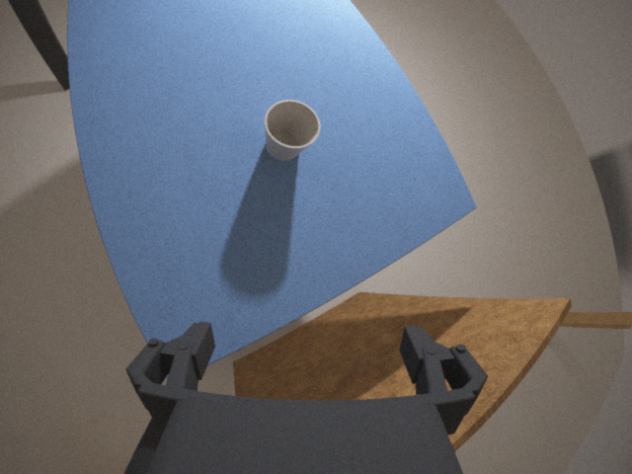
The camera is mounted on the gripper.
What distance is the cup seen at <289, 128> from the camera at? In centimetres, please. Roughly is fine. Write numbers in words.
Forty-seven centimetres.
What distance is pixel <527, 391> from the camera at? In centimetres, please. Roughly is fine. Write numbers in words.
One hundred seventy-seven centimetres.
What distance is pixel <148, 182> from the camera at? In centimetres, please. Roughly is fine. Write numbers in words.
Forty centimetres.
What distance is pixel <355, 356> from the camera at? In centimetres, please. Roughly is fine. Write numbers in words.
Seventy-six centimetres.
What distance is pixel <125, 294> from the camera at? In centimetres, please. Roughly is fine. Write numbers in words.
Thirty-seven centimetres.
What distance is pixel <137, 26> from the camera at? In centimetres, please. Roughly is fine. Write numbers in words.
Forty-two centimetres.
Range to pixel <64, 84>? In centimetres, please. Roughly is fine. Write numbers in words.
One hundred six centimetres.
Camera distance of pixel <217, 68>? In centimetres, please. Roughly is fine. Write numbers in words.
Forty-six centimetres.
